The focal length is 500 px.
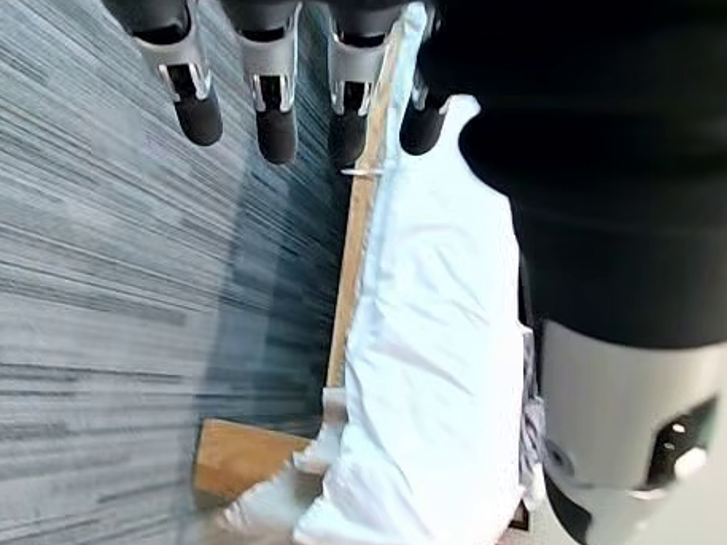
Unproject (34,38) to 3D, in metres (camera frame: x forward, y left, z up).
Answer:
(0.661, 0.444, 0.316)

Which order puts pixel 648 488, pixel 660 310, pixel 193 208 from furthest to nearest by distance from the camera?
pixel 193 208 > pixel 648 488 > pixel 660 310

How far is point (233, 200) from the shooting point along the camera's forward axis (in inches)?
40.14

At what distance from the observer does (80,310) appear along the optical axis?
0.740 meters

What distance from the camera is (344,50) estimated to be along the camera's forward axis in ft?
0.470

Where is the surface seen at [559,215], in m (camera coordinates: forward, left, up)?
(0.072, -0.028, 0.008)

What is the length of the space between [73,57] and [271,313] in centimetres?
63.4

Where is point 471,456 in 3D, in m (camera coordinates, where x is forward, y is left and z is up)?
(0.781, -0.167, -0.286)

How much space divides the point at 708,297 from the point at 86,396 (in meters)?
0.852

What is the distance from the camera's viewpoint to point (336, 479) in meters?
0.797

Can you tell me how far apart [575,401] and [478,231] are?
796 mm

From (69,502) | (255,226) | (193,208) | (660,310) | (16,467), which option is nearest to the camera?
(660,310)

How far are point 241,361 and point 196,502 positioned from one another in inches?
11.00

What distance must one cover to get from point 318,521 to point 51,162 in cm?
66.9

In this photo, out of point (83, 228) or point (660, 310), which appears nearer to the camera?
point (660, 310)

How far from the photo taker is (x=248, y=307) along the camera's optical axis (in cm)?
108.1

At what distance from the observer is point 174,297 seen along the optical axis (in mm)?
897

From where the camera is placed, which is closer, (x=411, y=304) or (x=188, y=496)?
(x=411, y=304)

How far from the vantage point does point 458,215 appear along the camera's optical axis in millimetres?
886

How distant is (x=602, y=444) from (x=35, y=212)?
77.0cm

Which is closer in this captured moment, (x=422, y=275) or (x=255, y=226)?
(x=422, y=275)

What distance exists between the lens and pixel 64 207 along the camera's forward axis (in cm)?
71.1

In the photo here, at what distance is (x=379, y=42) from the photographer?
13.9 centimetres
